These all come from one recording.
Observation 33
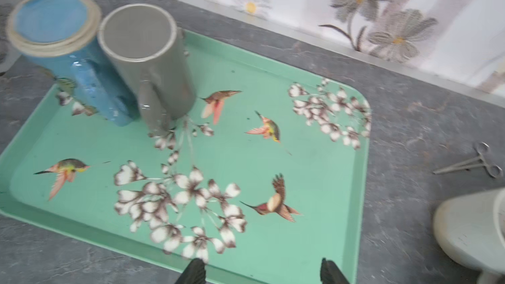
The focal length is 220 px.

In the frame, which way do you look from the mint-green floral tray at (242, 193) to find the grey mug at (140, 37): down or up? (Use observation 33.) Up.
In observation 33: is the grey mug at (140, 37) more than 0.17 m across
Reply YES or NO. NO.
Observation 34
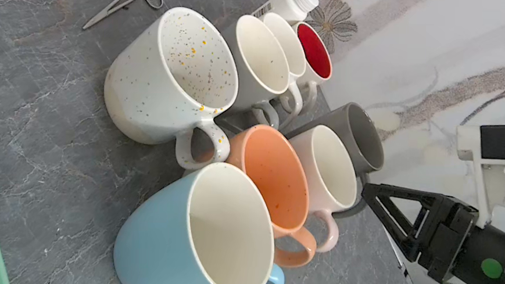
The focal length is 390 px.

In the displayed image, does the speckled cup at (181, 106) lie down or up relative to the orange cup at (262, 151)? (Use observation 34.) Up.
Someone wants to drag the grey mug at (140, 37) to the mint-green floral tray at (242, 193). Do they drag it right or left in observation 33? Right.
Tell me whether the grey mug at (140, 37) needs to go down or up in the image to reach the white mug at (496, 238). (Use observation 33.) Down.
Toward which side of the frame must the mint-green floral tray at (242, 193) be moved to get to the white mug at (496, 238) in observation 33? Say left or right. Right.
